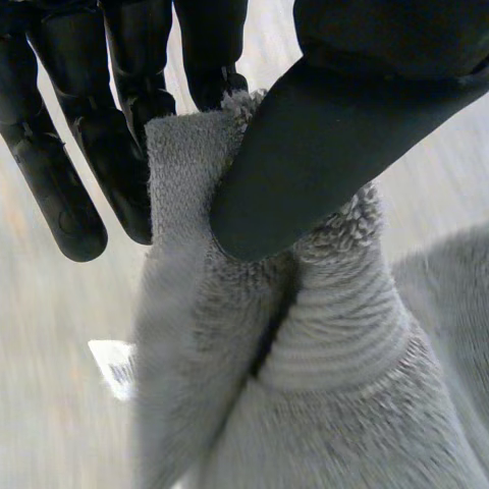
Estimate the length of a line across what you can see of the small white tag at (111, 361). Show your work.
Real size: about 6.9 cm
Opposite edges: (111, 340), (111, 390)
Apparent size = 390 - 340 = 50 px
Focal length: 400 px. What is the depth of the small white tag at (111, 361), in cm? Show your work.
Depth = focal length * real size / apparent size = 400 * 6.9 / 50 = 55.2 cm
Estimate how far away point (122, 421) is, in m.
0.557
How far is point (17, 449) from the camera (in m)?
0.537
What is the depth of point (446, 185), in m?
0.667
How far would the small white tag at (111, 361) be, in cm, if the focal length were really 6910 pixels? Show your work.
Depth = focal length * real size / apparent size = 6910 * 6.9 / 50 = 953.6 cm
